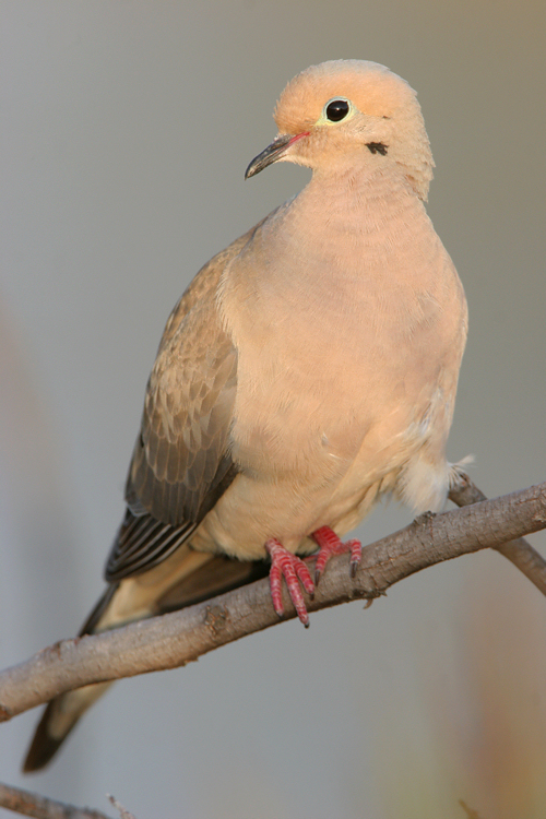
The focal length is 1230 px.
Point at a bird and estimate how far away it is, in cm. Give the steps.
Position in the image: (292, 371)
Edges: (30, 770), (412, 93)
Size in the image = sqrt((412 - 30)**2 + (770 - 93)**2) = 777 px
Real size ~ 20.0 cm
Depth = focal length * real size / size in the image = 1230 * 20.0 / 777 = 31.7 cm
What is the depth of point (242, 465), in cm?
33.0
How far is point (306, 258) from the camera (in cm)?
30.9
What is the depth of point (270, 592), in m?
0.31
